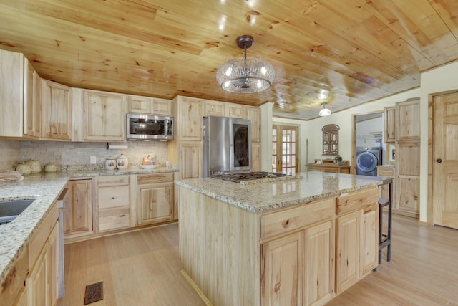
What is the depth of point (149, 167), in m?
3.527
